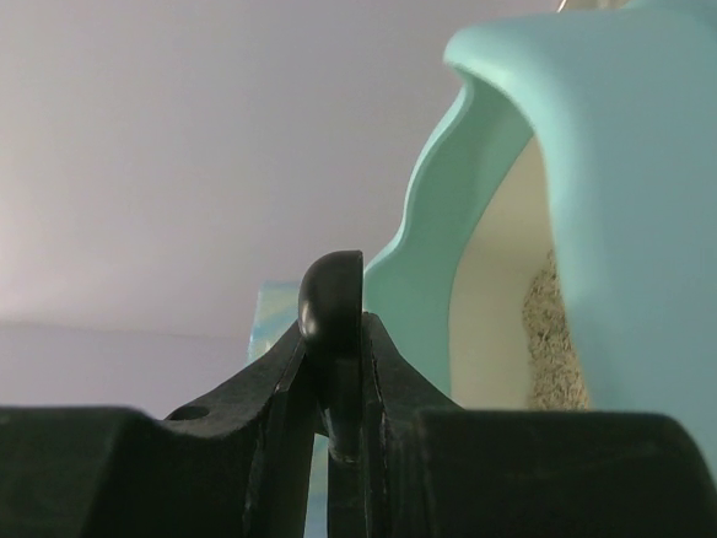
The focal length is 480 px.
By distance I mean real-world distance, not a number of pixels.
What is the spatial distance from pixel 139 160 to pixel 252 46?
24.7 centimetres

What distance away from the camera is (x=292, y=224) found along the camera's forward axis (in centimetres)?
78.6

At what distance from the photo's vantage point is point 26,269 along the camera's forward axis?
2.817 ft

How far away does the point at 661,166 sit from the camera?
0.137 meters

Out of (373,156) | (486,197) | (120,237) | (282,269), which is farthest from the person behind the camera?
(282,269)

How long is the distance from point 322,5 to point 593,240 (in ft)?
1.556

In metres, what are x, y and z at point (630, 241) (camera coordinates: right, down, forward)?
(0.072, -0.007, 0.127)

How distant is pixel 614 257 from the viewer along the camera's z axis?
0.126 m

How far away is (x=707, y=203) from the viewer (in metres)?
0.130

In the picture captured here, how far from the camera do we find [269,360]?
10.2cm

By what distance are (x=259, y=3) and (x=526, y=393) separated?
468 mm

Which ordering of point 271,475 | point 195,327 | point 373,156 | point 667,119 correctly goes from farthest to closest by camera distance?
point 195,327
point 373,156
point 667,119
point 271,475

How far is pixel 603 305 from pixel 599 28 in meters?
0.120

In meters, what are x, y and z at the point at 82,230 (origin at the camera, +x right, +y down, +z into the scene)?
(-0.448, -0.063, 0.780)

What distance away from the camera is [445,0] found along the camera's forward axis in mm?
504

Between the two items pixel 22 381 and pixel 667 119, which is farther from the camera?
pixel 22 381

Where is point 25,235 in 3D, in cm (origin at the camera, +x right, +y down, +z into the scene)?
(-54.7, -5.6, 78.5)

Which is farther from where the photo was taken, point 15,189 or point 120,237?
point 120,237

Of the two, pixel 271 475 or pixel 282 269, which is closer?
pixel 271 475

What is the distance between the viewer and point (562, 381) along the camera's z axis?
38.5cm

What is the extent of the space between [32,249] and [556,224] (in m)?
0.909

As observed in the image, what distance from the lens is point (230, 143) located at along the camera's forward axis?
64.9 cm

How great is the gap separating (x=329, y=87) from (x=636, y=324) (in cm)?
53.5
